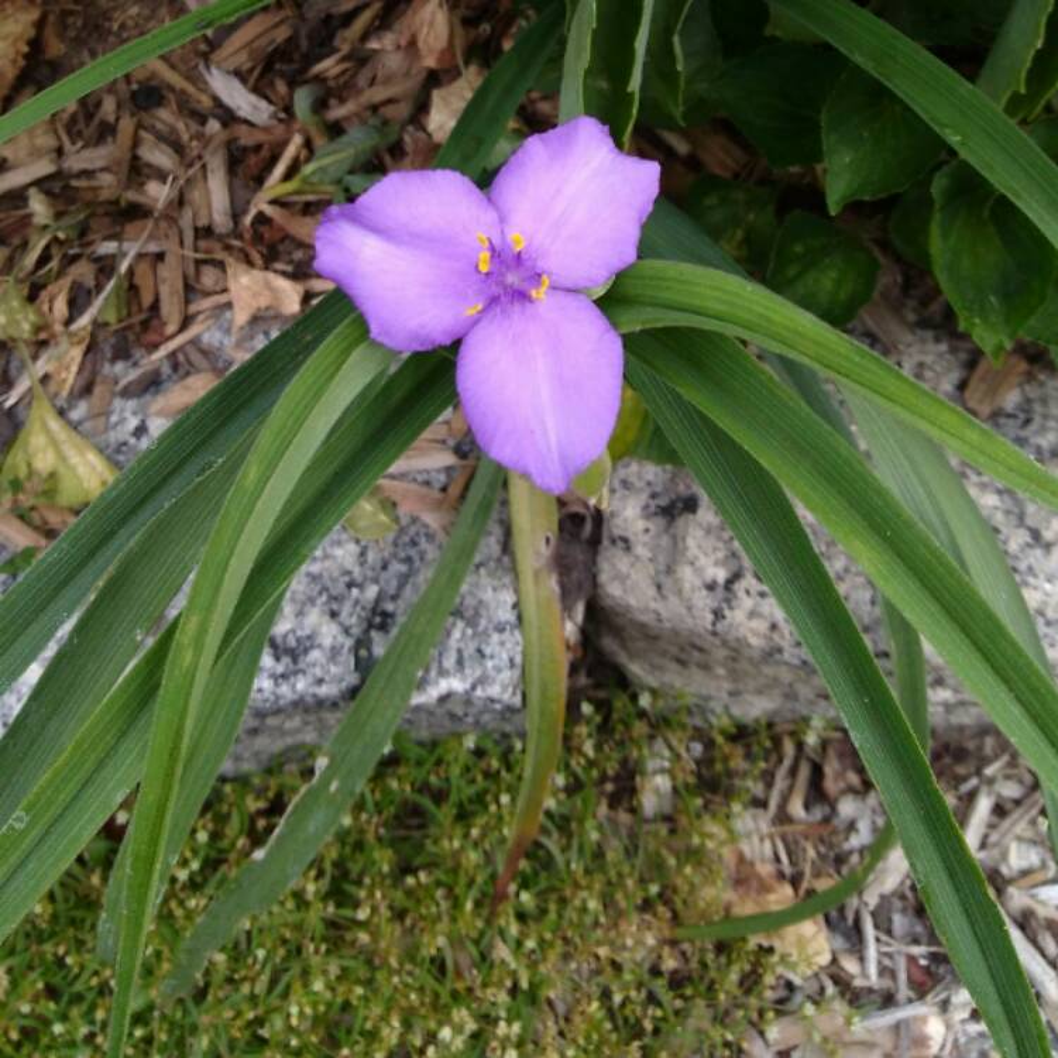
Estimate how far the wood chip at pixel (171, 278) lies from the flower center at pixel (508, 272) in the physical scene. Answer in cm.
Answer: approx. 14.6cm
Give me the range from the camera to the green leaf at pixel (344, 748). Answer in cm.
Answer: approx. 34.8cm
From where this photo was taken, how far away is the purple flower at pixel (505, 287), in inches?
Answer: approx. 10.4in
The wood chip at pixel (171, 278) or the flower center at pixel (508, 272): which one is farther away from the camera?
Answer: the wood chip
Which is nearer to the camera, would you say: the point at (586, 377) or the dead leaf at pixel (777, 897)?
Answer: the point at (586, 377)
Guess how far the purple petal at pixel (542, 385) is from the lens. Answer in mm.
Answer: approx. 258mm
